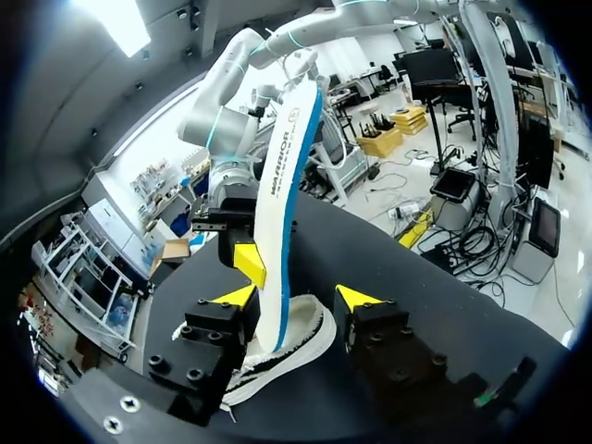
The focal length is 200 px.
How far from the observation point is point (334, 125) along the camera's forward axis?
5.875 ft

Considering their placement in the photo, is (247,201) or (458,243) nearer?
(247,201)

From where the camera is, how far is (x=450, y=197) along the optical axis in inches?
28.08

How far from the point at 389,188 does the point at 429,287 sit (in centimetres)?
155.1

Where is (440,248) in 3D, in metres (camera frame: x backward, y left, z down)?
(-0.799, -0.732, 0.159)

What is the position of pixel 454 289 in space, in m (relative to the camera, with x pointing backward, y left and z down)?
(-0.167, -0.189, 0.088)

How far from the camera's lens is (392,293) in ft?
0.71

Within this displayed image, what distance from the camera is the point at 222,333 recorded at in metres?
0.07

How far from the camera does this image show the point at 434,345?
13.7cm

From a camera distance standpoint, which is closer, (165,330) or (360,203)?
(165,330)

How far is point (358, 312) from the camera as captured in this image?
0.253ft

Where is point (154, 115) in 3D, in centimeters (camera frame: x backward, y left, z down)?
(-301.2, 318.9, -226.7)

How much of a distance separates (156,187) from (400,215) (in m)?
4.83

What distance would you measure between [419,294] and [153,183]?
16.612 feet

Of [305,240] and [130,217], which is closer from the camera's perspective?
[305,240]

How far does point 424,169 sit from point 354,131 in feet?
3.37

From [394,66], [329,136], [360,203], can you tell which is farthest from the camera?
[394,66]

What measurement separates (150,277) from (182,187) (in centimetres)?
324.5

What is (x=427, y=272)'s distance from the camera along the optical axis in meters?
0.21

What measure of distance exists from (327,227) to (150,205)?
4.83 m

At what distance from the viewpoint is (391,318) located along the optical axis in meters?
0.07

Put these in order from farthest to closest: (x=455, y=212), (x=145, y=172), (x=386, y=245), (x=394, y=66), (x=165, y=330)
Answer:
(x=394, y=66), (x=145, y=172), (x=455, y=212), (x=165, y=330), (x=386, y=245)

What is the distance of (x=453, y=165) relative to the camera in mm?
848
